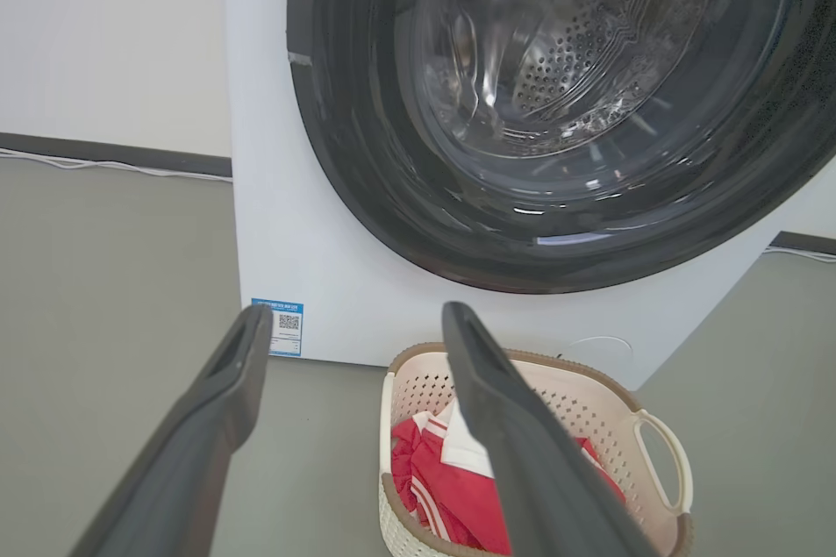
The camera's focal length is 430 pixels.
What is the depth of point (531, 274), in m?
0.47
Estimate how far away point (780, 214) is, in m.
0.44
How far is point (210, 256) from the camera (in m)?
0.79
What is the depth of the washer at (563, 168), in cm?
39.9
